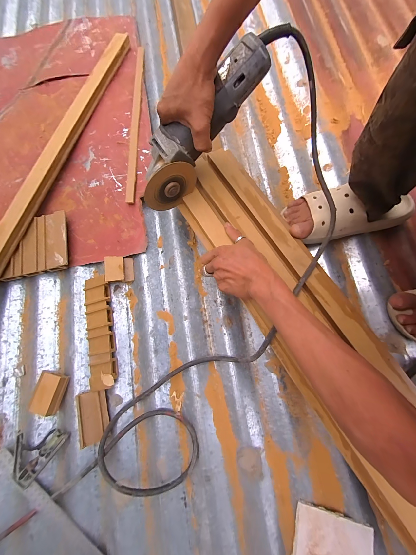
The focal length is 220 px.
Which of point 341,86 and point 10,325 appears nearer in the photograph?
point 10,325

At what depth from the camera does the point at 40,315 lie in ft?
1.467

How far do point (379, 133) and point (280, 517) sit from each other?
0.567 m

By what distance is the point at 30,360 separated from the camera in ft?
1.404

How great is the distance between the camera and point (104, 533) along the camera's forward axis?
35.6 cm

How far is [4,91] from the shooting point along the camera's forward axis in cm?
61.8

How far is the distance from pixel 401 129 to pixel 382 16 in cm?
73.4

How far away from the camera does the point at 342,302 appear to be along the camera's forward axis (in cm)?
37.6

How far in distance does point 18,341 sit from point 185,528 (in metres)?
0.460

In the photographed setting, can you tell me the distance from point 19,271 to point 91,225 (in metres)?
0.170

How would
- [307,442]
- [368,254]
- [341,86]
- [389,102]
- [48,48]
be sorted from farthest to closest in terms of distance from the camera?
[48,48]
[341,86]
[368,254]
[307,442]
[389,102]

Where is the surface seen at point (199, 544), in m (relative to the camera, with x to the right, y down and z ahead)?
(-0.014, 0.424, 0.342)

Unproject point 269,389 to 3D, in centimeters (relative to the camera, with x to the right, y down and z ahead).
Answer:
(11.6, 20.9, 40.3)

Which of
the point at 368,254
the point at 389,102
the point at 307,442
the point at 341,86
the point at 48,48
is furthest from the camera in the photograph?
the point at 48,48

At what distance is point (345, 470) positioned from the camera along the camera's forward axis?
0.362 meters

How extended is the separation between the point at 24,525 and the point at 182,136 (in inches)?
26.81

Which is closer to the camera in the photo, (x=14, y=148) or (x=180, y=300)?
(x=180, y=300)

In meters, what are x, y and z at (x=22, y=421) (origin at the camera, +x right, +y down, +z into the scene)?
(-0.348, 0.271, 0.403)

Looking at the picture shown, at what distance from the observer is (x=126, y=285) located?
0.473 m

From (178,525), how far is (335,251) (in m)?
0.562

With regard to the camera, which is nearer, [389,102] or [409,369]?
[389,102]

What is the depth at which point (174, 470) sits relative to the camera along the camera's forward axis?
369 millimetres

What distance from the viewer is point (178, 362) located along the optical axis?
416 mm
